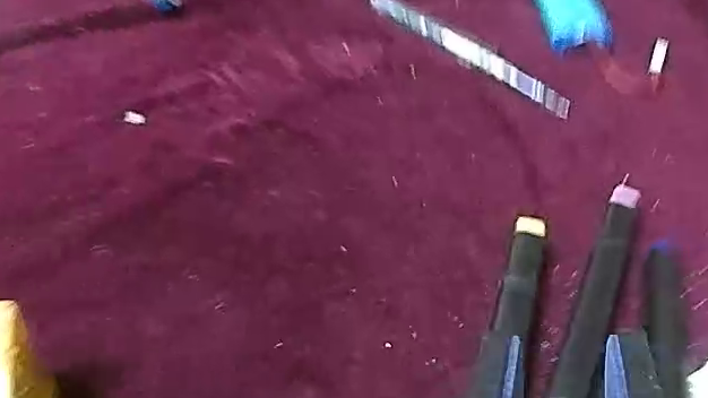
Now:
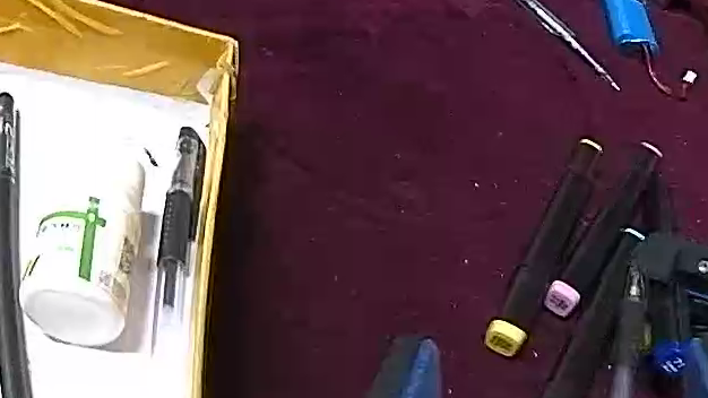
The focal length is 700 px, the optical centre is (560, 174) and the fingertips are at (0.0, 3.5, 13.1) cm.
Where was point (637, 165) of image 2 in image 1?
[605, 235]
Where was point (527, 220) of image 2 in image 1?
[464, 382]
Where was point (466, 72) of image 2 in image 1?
[361, 172]
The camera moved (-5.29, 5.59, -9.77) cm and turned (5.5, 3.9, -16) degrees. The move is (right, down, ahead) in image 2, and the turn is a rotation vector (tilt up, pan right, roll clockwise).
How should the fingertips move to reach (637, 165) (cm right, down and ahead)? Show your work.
In image 1: (605, 235)
Lens distortion: small
Without the rotation = (605, 235) rotated by (-5.5, -3.9, 16) degrees = (530, 306)
Disparity in y = 306 - 165 = 141 px
Pixels from centre = 306 - 174 = 132 px
Depth = (focal length * move down - pixels from centre * move ahead) / disparity = (700 * 5.59 - 132 * (-9.77)) / 141 = (3913 - (-1289.64)) / 141 = 5202.64 / 141 = 36.9 cm
Right of the camera = (x - centre x) * depth / focal length = (637 - 560) * 36.9 / 700 = 4.1 cm
Down from the camera = (y - centre y) * depth / focal length = (165 - 174) * 36.9 / 700 = -0.5 cm
Offset = (right, down, depth) - fingertips = (4.1, -0.5, 36.9) - (0.0, 3.5, 13.1) = (4.1, -4.0, 23.8) cm
Is that point where the fingertips would close? no
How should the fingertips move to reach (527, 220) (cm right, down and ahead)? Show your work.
In image 1: (464, 382)
Lens distortion: small
Without the rotation = (464, 382) rotated by (-5.5, -3.9, 16) degrees = (345, 417)
Disparity in y = 417 - 220 = 197 px
Pixels from centre = 417 - 174 = 243 px
Depth = (focal length * move down - pixels from centre * move ahead) / disparity = (700 * 5.59 - 243 * (-9.77)) / 197 = (3913 - (-2374.11)) / 197 = 6287.11 / 197 = 31.9 cm
Right of the camera = (x - centre x) * depth / focal length = (527 - 560) * 31.9 / 700 = -1.5 cm
Down from the camera = (y - centre y) * depth / focal length = (220 - 174) * 31.9 / 700 = 2.1 cm
Offset = (right, down, depth) - fingertips = (-1.5, 2.1, 31.9) - (0.0, 3.5, 13.1) = (-1.5, -1.4, 18.8) cm
Is that point where the fingertips would close? no
